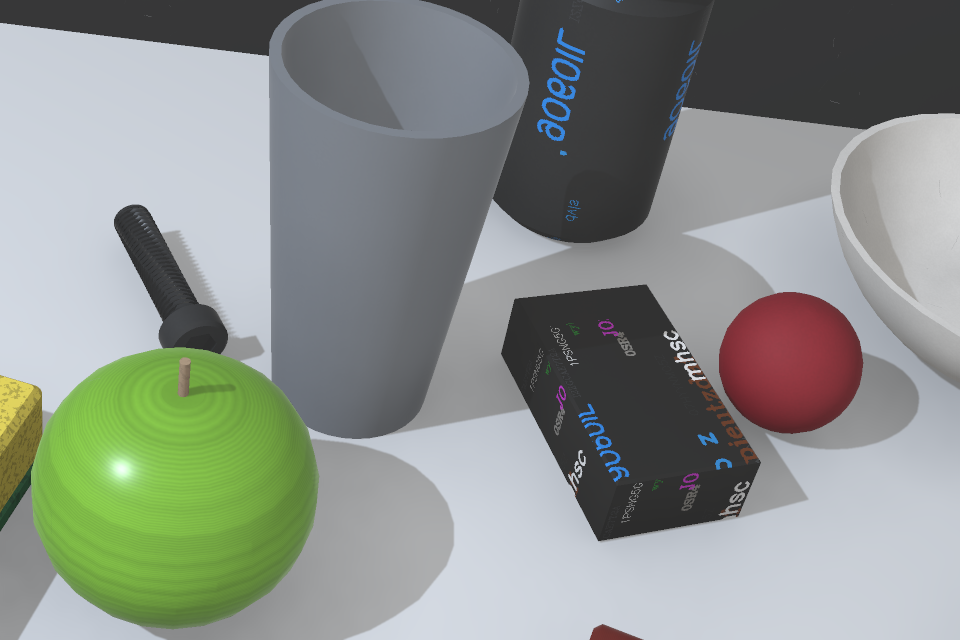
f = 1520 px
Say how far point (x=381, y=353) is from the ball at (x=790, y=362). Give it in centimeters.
12 cm
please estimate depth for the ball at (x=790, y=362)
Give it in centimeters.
44 cm
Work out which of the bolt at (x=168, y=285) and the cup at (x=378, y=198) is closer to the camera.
The cup
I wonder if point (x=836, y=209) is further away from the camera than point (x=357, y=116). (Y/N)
Y
